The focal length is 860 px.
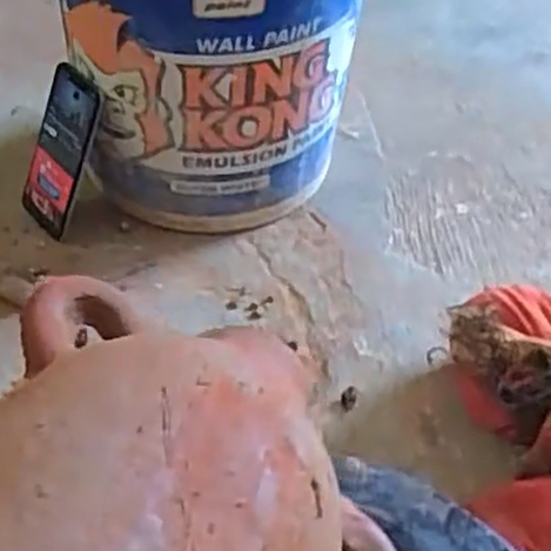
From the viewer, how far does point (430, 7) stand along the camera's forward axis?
1170mm

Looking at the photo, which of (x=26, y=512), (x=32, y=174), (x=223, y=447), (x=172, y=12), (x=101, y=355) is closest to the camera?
(x=26, y=512)

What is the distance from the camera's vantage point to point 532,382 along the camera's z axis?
69.4 cm

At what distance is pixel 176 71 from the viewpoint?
2.361 feet

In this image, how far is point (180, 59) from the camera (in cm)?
71.0

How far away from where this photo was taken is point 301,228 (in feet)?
2.893

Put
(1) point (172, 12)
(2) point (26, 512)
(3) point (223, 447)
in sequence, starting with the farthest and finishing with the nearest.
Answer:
(1) point (172, 12) → (3) point (223, 447) → (2) point (26, 512)

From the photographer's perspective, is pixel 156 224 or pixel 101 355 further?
pixel 156 224

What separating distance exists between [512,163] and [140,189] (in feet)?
1.292

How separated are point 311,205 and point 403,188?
0.326 feet

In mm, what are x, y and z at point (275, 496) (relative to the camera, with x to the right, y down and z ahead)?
(-1, 77, 308)

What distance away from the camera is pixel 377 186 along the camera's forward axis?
36.66 inches

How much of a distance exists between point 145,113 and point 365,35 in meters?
0.449

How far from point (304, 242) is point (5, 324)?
1.002 ft

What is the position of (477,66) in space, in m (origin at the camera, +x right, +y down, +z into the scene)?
(0.240, -0.253, 1.082)

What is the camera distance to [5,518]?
266 millimetres

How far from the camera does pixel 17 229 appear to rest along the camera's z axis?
84.4cm

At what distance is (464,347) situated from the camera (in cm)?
72.6

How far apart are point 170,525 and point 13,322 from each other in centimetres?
51.4

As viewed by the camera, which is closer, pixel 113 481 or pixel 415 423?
pixel 113 481

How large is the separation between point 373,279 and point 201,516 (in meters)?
0.567

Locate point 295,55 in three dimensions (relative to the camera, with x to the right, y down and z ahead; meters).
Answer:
(0.016, -0.185, 0.732)

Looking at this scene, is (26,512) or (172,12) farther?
(172,12)
